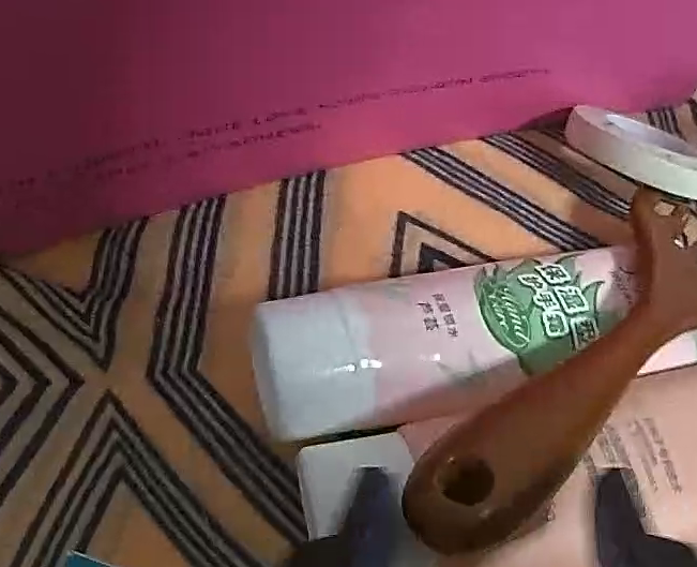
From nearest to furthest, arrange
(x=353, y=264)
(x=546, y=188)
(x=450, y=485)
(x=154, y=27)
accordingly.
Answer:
(x=450, y=485) < (x=154, y=27) < (x=353, y=264) < (x=546, y=188)

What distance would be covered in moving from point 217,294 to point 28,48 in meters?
0.09

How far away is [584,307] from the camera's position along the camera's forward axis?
163mm

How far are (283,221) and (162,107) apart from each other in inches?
2.15

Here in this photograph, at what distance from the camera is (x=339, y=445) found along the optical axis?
0.14 metres

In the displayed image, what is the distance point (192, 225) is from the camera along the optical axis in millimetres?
196

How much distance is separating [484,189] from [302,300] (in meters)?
0.09

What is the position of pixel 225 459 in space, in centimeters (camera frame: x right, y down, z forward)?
(-3.2, 4.3, 15.9)

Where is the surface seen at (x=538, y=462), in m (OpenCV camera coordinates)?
(0.035, 0.034, 0.116)

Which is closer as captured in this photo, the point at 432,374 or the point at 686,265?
the point at 432,374

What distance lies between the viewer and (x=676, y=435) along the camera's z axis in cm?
14.6

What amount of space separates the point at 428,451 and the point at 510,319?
0.05 metres

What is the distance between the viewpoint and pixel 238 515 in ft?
0.50

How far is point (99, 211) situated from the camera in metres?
0.18

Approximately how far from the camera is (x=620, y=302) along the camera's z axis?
16.6cm

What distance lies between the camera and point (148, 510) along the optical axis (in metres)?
0.15

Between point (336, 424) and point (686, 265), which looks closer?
point (336, 424)

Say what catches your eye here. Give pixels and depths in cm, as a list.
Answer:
- pink tubes (439, 345): 14.8 cm
- wooden comb (578, 377): 13.4 cm
- empty magenta box (320, 66): 17.2 cm
